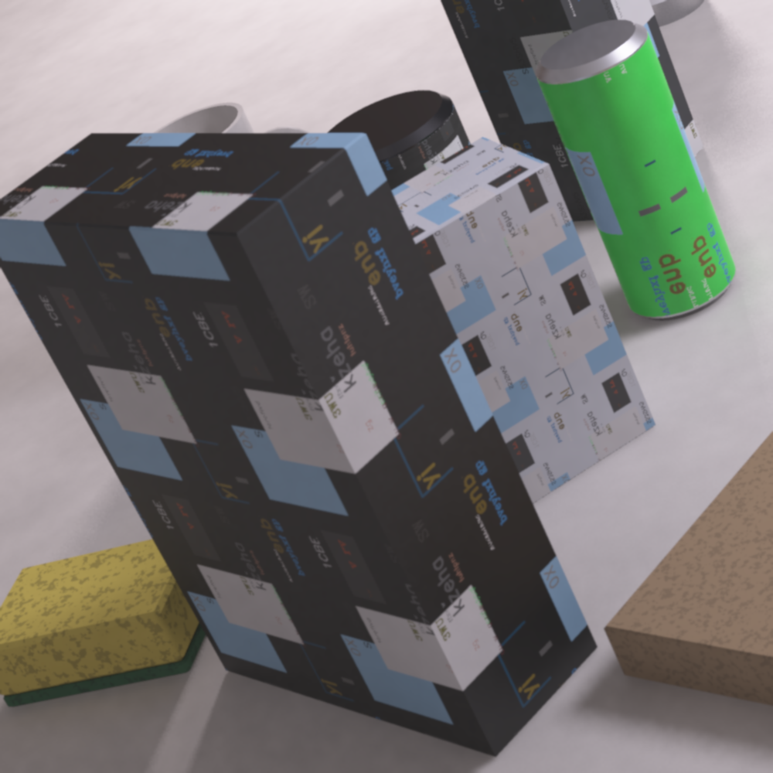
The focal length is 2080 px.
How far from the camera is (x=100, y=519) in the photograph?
103.2cm

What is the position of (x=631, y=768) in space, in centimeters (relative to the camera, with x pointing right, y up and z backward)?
(8.4, -13.1, -71.4)

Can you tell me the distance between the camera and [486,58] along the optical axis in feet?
3.50

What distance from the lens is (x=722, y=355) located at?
0.92 meters

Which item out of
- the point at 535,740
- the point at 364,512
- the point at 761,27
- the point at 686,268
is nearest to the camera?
the point at 364,512

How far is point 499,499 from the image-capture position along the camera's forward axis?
2.419 ft

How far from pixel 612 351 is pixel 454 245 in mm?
91

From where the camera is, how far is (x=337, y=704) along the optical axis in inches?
32.01

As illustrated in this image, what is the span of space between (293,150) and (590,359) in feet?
0.74

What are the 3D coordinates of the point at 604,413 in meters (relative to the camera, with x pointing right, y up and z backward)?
(0.092, -0.011, -0.883)

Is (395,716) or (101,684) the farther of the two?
(101,684)

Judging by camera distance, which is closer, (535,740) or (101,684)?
(535,740)

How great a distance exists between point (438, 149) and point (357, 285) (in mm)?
324

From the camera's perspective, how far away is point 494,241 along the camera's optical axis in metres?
0.84

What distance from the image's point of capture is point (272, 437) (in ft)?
2.35

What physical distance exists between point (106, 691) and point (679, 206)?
0.33m

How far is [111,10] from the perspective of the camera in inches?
73.41
